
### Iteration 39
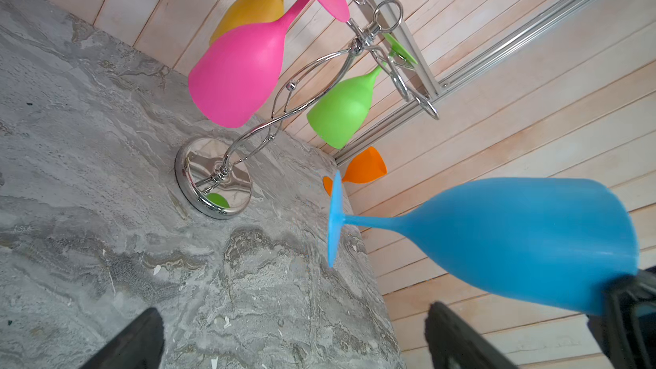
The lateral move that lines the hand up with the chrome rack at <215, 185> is 125 mm left.

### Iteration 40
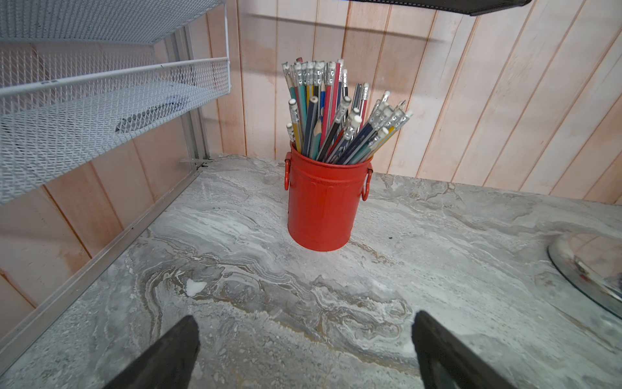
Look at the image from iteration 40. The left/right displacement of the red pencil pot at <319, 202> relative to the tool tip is 19 mm right.
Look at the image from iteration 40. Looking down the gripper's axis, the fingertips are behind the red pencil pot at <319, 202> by 153 mm.
